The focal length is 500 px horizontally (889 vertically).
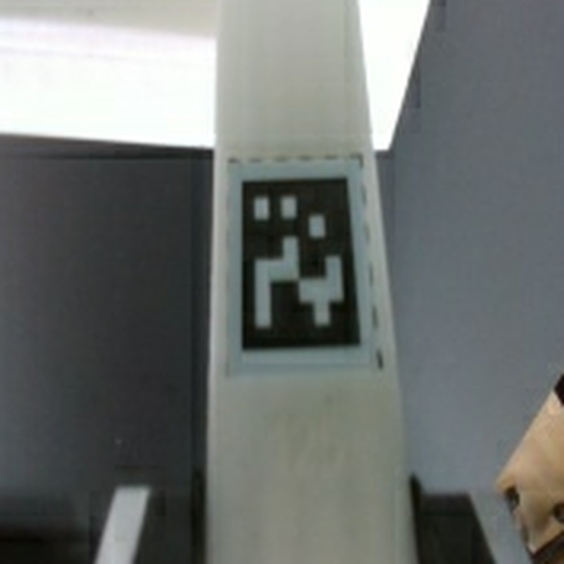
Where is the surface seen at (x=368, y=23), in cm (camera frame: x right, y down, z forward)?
(2.7, -4.5, 15.5)

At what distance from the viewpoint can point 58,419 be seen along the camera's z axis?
321mm

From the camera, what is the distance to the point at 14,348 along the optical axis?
27.9 cm

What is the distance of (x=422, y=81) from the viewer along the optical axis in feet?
0.68

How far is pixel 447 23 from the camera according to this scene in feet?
0.64

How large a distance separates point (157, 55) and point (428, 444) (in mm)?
287

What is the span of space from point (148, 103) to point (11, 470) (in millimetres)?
261

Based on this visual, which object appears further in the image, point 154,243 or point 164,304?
point 164,304

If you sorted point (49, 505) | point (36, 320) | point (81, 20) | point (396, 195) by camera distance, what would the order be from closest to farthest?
point (81, 20) < point (396, 195) < point (36, 320) < point (49, 505)

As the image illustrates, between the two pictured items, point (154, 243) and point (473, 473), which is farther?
point (473, 473)

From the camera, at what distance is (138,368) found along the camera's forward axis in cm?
29.9

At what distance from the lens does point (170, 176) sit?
8.80 inches

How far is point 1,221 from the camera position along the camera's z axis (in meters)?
0.23

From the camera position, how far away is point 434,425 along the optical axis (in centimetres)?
36.2

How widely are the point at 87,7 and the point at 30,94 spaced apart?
2.5 centimetres

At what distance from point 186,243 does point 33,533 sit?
0.25 meters

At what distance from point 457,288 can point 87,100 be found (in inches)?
8.04

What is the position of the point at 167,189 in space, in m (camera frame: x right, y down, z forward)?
(-0.052, -0.024, 0.228)

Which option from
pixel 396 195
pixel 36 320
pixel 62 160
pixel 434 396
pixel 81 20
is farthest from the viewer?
pixel 434 396

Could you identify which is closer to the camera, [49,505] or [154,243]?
[154,243]

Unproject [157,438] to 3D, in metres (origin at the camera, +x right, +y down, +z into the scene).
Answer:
(-0.084, 0.060, 0.342)

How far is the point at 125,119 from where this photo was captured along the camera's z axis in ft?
0.53

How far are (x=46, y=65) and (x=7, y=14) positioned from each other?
0.01 meters
